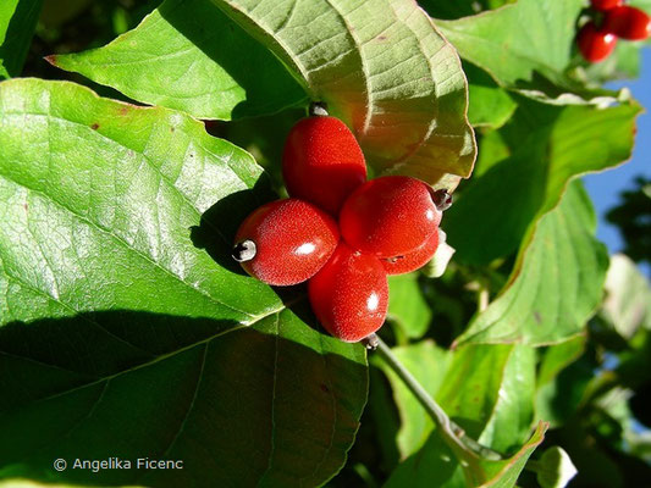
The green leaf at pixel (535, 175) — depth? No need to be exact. 15 cm
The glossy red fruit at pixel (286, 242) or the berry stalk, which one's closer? the glossy red fruit
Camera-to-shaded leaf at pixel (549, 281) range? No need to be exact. 15 cm
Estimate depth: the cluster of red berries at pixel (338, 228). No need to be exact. 11 cm
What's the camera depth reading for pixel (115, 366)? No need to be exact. 10 cm
